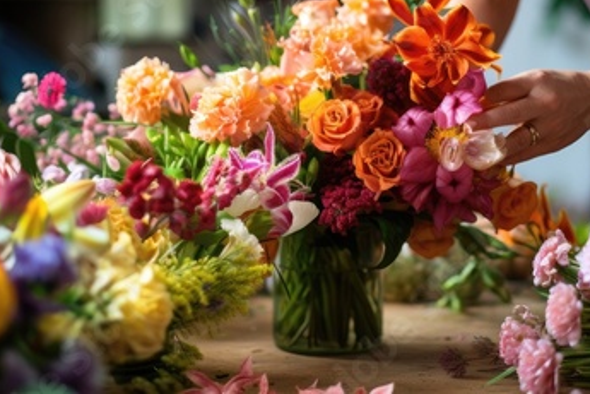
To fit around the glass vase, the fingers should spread 13 cm.
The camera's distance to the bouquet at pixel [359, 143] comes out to 178 cm.
